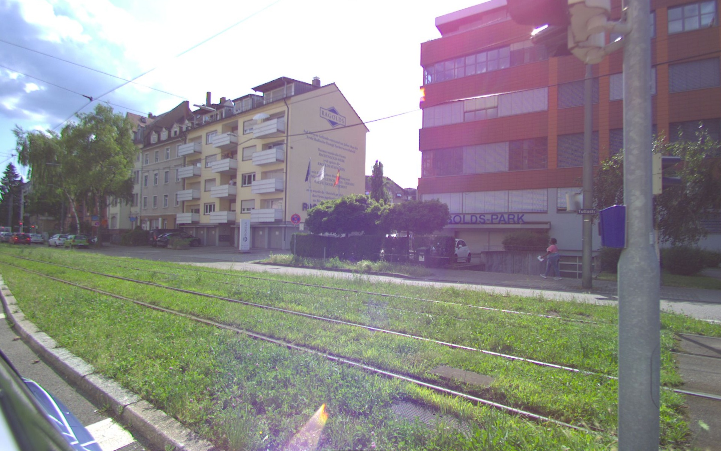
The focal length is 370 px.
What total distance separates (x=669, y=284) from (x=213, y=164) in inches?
1614

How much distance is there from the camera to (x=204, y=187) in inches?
1804

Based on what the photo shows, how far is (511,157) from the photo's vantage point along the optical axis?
32828 mm

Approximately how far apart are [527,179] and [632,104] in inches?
1300

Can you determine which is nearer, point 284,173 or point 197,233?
point 284,173

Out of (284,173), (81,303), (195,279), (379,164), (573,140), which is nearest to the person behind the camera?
(81,303)

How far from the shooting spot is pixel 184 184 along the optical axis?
48.7 m

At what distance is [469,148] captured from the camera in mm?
34712

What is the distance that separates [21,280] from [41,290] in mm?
3138

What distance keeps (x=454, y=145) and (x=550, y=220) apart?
10644mm

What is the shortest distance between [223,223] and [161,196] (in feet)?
58.4

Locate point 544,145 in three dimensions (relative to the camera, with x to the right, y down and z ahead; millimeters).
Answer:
(15906, -6390, 31432)

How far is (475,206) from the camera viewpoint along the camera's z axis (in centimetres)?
3422

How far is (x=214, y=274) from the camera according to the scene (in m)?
14.0

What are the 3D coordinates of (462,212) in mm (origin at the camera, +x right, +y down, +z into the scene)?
(9989, -1041, 34804)

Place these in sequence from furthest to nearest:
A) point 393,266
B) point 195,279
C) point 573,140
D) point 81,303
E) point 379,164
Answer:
1. point 379,164
2. point 573,140
3. point 393,266
4. point 195,279
5. point 81,303

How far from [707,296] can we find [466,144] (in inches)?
989

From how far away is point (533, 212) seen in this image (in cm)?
3166

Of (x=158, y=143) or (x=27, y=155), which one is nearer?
(x=27, y=155)

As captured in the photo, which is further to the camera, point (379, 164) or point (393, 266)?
point (379, 164)

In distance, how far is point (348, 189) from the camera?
43143mm

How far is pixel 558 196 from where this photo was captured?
30656mm

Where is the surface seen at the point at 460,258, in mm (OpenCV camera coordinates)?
(5827, 1844, 20648)
